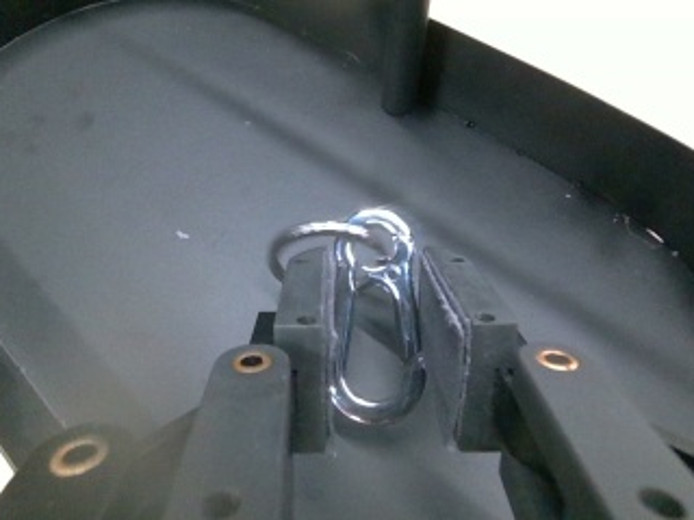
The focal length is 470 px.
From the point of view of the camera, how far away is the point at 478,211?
14.5cm

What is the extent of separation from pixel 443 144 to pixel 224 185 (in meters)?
0.074

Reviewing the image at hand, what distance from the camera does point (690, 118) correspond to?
0.554ft

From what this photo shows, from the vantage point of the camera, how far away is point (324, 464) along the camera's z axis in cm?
11.1

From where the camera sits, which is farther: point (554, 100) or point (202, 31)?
point (202, 31)

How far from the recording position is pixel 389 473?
0.361ft

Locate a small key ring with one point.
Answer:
(309, 232)

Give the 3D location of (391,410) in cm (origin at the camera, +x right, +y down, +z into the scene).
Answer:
(0.9, 3.0, 9.5)

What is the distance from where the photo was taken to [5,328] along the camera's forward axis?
0.129 metres

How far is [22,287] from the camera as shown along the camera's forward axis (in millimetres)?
136

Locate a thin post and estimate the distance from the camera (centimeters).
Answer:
(404, 55), 14.7 centimeters

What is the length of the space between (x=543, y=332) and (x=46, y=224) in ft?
0.498

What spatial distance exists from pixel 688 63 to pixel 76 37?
244 millimetres

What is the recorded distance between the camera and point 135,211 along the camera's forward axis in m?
0.148

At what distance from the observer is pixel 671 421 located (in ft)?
0.375

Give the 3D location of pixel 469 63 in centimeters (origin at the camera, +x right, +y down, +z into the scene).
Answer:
(3.8, -6.1, 14.7)

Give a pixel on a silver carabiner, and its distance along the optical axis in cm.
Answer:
[374, 326], 10.2 cm

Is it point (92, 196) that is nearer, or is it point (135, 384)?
point (135, 384)

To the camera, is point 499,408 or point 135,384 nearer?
point 499,408

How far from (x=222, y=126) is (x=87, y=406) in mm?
99
